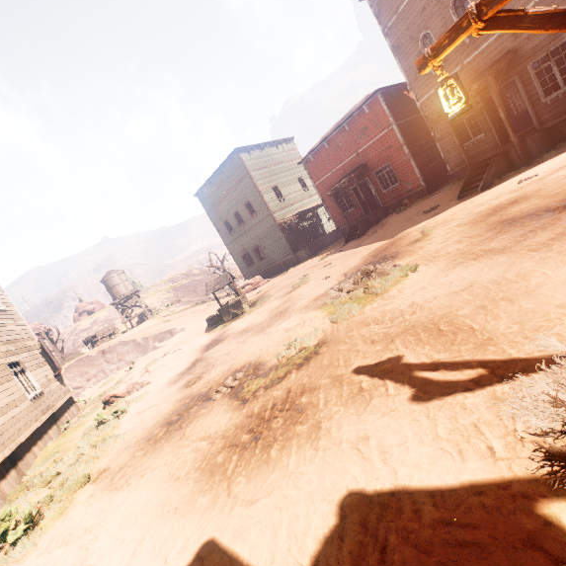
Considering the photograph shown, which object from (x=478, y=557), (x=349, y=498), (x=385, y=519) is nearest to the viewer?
(x=478, y=557)

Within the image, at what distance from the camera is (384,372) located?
13.6 feet

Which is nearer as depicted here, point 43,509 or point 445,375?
point 445,375

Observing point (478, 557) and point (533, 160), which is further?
point (533, 160)

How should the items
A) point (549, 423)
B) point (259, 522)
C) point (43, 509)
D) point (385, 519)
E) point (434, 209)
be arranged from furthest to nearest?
point (434, 209), point (43, 509), point (259, 522), point (385, 519), point (549, 423)

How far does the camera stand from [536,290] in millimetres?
4052

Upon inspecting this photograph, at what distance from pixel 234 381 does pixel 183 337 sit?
15.9 m

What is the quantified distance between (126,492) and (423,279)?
6.65 meters

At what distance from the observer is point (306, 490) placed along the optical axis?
2977mm

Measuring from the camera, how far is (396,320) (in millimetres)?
5495

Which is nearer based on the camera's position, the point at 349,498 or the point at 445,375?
the point at 349,498

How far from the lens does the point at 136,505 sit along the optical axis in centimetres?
431

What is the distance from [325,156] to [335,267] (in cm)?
1250

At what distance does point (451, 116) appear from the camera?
3231 mm

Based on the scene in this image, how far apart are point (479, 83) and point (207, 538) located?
15.6 metres

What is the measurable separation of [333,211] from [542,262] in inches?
839

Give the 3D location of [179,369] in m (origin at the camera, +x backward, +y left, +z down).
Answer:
(-11.79, 3.88, 3.25)

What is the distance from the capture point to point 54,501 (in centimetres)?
597

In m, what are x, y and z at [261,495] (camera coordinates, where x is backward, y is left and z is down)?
(-3.24, 0.22, 2.19)

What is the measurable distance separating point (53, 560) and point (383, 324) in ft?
19.2

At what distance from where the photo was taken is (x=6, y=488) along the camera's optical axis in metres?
7.88

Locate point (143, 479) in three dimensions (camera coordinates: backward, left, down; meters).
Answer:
(-4.93, 2.19, 3.08)

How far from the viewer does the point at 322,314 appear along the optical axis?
323 inches
